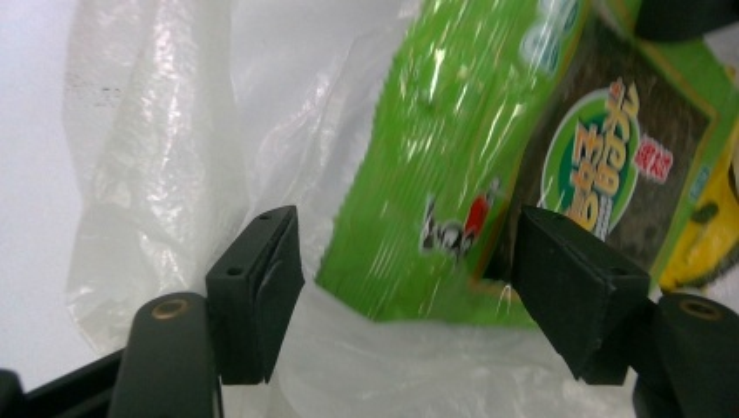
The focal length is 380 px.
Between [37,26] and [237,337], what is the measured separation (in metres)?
0.170

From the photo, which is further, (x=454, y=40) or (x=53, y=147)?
(x=53, y=147)

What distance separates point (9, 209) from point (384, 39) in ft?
0.551

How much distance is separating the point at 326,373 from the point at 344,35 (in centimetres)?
15.3

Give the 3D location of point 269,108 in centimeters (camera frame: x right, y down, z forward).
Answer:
(-4.5, -4.5, 16.9)

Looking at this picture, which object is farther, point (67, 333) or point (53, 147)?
point (53, 147)

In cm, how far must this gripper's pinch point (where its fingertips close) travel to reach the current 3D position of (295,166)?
6.7

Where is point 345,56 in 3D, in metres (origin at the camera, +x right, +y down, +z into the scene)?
(-0.011, -0.073, 0.181)

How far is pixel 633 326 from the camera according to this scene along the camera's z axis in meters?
0.069

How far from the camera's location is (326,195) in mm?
152

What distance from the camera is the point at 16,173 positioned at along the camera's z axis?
0.137 m

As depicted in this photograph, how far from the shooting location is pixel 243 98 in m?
0.169

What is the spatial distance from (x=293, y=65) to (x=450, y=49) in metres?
0.110

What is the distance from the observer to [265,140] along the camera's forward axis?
16.4 centimetres

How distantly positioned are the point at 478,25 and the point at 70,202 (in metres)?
0.147

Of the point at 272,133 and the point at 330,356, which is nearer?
the point at 330,356

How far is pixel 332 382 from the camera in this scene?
0.453 feet

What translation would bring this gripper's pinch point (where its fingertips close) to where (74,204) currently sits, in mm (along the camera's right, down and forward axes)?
(-116, -9, 22)

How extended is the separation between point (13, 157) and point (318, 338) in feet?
0.427

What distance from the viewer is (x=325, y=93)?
17.1 cm

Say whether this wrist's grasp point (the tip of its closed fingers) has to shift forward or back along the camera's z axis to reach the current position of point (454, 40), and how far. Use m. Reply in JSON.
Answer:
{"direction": "back", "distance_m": 0.029}

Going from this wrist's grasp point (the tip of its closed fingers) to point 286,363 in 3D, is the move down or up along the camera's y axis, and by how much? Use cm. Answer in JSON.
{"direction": "down", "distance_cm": 4.8}

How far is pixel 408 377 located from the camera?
0.143 m

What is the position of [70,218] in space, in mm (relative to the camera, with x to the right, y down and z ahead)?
(-107, 3, 134)

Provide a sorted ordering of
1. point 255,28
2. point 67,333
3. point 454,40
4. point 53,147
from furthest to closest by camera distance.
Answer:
1. point 255,28
2. point 53,147
3. point 67,333
4. point 454,40

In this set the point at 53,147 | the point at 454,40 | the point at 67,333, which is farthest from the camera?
the point at 53,147

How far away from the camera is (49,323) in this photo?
0.415 ft
